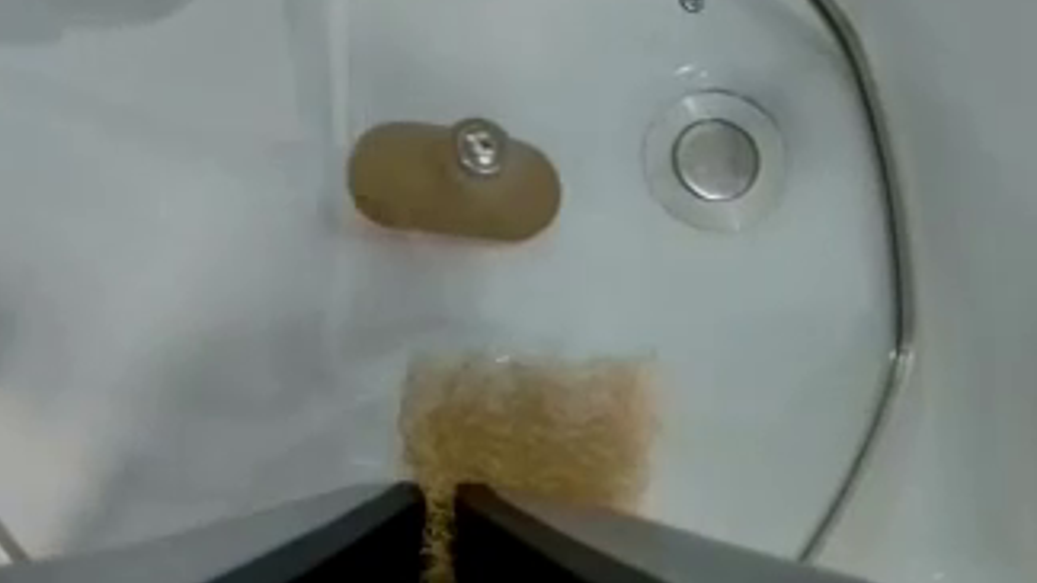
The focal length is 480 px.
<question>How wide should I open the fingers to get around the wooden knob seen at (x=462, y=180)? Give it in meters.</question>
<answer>0.036 meters</answer>
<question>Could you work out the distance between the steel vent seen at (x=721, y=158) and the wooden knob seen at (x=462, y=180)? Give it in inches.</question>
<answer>4.6 inches</answer>
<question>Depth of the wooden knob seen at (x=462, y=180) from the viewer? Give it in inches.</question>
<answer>5.5 inches</answer>
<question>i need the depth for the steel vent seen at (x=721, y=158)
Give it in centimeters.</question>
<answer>18.3 centimeters</answer>
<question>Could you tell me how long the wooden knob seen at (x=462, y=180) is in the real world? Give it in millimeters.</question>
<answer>70 millimeters</answer>
